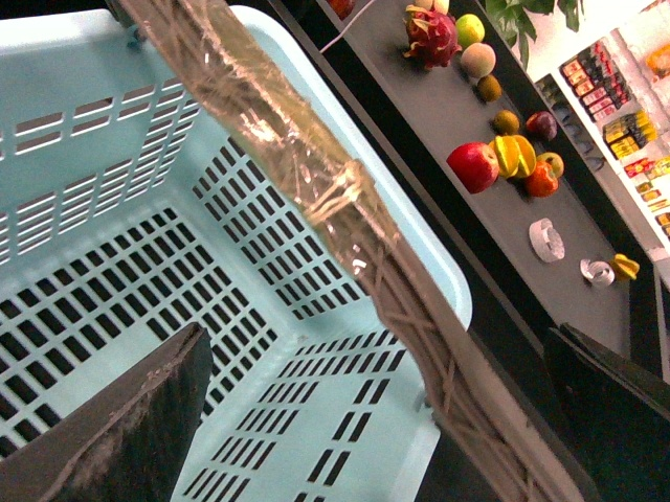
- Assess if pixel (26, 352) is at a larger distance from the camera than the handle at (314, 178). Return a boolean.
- true
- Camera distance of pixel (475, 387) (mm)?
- I'd estimate 102 millimeters.
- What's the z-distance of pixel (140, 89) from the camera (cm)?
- I'd estimate 25.1 centimeters.
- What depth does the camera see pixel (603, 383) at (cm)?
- Around 8.1 centimeters.
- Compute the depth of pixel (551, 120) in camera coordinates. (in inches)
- Estimated at 45.5 inches.
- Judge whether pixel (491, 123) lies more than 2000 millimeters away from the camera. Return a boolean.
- false
